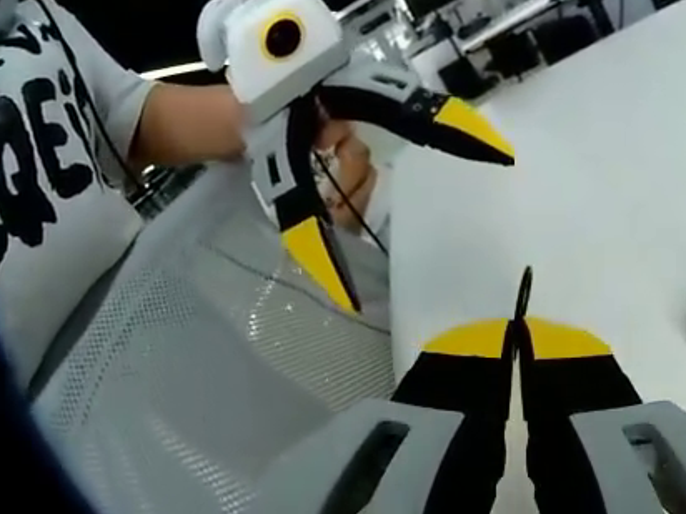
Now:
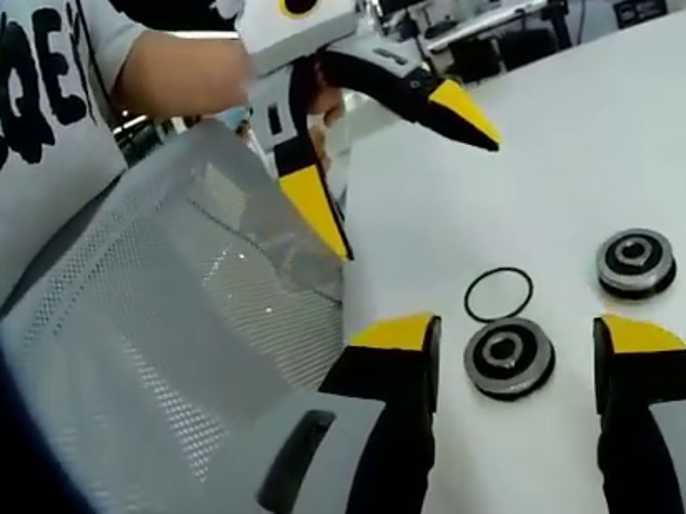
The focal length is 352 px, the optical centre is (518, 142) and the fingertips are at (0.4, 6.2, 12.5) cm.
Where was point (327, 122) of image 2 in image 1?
[338, 154]
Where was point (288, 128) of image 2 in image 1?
[287, 178]
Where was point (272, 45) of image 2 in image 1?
[264, 92]
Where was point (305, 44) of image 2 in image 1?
[297, 85]
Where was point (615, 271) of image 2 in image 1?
out of view
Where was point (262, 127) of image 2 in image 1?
[262, 178]
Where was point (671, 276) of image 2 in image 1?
out of view
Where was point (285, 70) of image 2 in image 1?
[282, 114]
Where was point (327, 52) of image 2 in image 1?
[323, 87]
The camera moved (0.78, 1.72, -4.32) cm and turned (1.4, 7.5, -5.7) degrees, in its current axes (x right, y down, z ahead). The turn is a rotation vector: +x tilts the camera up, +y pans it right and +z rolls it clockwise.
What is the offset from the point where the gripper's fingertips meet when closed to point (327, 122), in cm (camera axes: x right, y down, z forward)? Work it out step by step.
Match in image 1: (338, 154)
Lens distortion: too large to triangulate
Depth by eye ≈ 25.4 cm
Right of the camera ≈ -15.4 cm
Down from the camera ≈ -1.6 cm
Offset = (right, down, depth) - fingertips = (-15.4, -1.6, 25.4) - (0.4, 6.2, 12.5) = (-15.8, -7.8, 12.9) cm
Would closing now pinch that exact spot? no
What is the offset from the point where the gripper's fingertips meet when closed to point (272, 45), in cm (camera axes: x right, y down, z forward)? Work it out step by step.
Match in image 1: (264, 92)
Lens distortion: too large to triangulate
Depth by eye ≈ 16.2 cm
Right of the camera ≈ -14.3 cm
Down from the camera ≈ -5.6 cm
Offset = (right, down, depth) - fingertips = (-14.3, -5.6, 16.2) - (0.4, 6.2, 12.5) = (-14.7, -11.8, 3.7) cm
Would closing now pinch that exact spot? no
